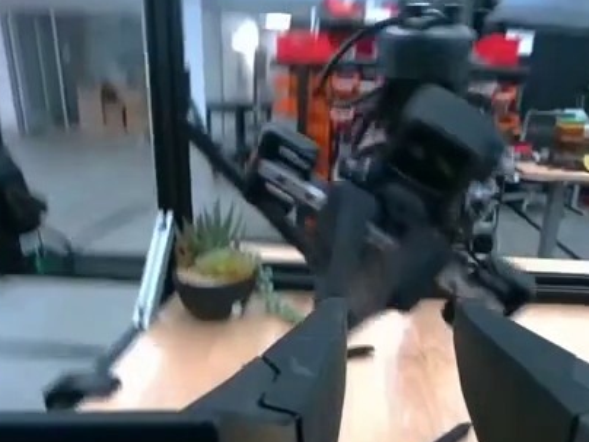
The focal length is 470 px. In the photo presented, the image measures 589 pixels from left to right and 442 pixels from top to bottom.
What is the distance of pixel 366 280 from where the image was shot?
0.242 metres

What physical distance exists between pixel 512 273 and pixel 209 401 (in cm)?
23.7

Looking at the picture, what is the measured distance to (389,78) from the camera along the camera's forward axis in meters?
0.312

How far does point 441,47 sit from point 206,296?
387 mm

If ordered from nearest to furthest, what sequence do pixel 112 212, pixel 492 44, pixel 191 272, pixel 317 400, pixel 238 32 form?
pixel 317 400 < pixel 191 272 < pixel 492 44 < pixel 112 212 < pixel 238 32

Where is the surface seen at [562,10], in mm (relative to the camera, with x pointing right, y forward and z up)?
(2651, 4423, 2091)

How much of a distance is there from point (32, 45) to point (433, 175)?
5523 millimetres

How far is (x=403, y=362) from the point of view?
0.495 m

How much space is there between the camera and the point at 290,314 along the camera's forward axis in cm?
59.1

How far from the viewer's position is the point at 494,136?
9.90 inches

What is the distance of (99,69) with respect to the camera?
196.33 inches

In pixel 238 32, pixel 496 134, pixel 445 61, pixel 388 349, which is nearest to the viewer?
pixel 496 134

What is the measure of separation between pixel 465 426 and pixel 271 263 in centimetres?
38.8

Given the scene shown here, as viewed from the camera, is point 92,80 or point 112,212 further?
point 92,80

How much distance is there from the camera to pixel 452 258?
0.844 ft

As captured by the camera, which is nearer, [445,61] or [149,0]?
[445,61]

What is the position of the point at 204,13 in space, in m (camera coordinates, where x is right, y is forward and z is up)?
(-0.845, 4.742, 1.994)

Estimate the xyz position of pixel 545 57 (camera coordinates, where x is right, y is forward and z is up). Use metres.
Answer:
(2.447, 4.355, 1.596)

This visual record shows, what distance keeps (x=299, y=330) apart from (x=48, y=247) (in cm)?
74.5

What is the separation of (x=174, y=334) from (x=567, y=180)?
6.797 feet

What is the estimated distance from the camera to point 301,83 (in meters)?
2.511

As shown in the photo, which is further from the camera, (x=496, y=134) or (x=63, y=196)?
(x=63, y=196)

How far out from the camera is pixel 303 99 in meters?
2.517
